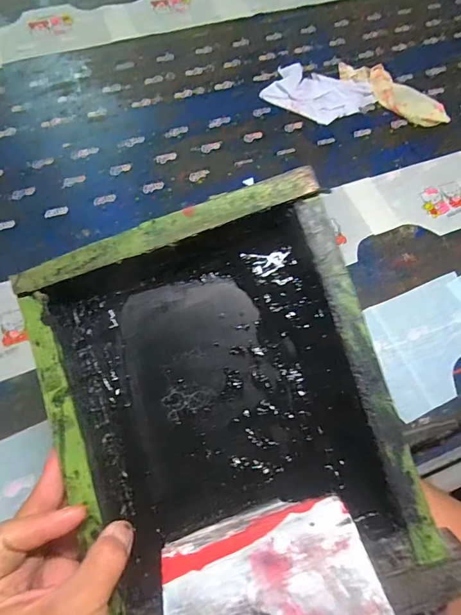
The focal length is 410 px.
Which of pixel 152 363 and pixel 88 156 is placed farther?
pixel 88 156

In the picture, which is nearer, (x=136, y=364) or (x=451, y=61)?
(x=136, y=364)

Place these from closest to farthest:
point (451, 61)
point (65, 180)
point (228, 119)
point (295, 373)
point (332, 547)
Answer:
point (332, 547), point (295, 373), point (65, 180), point (228, 119), point (451, 61)

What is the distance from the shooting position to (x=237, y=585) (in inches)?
9.63

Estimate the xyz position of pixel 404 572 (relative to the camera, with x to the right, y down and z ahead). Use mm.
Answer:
(106, 162, 251)

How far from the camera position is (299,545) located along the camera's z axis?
0.253m

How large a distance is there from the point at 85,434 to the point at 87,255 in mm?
126

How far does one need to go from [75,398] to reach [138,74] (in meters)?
0.670

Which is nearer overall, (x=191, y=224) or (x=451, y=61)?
(x=191, y=224)

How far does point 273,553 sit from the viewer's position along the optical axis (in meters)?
0.254

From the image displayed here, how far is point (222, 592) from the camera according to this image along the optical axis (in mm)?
245

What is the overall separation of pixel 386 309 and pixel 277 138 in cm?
35.2

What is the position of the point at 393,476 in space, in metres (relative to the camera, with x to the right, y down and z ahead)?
(0.103, 0.106, 0.258)

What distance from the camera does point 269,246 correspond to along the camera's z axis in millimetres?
307

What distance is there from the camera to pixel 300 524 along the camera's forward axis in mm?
263

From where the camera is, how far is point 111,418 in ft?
1.040

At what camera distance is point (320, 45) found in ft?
2.696

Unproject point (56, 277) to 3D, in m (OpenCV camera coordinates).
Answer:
(-0.123, -0.022, 0.291)

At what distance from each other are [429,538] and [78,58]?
0.887 meters

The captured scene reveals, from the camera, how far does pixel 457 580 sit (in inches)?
9.58

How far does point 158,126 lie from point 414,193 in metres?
0.440

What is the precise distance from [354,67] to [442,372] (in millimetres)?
597

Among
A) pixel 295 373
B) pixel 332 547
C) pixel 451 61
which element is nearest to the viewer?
pixel 332 547
